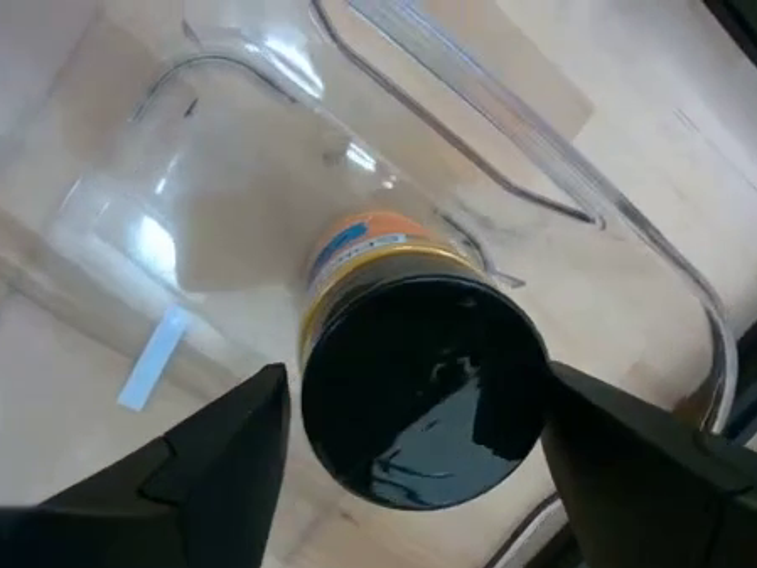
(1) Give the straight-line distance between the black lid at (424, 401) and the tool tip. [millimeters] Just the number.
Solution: 8
